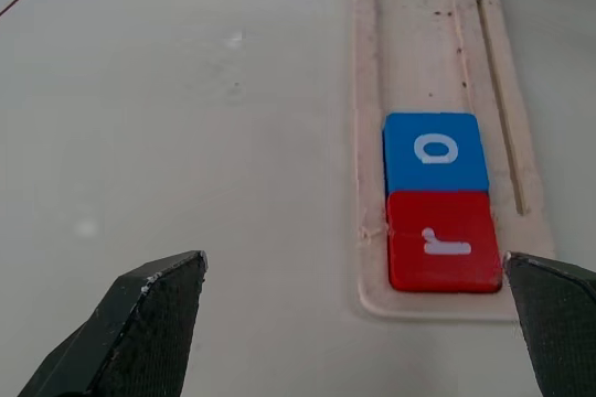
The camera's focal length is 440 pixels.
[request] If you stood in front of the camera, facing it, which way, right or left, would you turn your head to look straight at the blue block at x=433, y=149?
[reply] left
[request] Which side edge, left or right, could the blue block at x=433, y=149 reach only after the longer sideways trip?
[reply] left
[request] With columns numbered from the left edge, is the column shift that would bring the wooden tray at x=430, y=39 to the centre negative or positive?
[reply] negative
